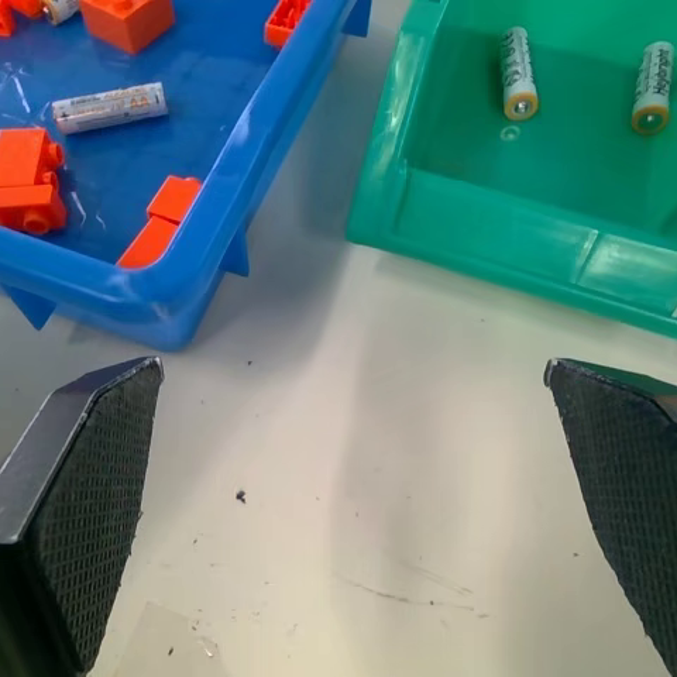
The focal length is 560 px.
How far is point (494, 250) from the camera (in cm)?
19.0
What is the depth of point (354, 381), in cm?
20.5
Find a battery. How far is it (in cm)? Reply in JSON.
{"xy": [95, 112], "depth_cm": 25.1}
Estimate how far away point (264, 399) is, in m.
0.20
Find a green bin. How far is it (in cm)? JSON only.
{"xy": [638, 212], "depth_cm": 24.1}
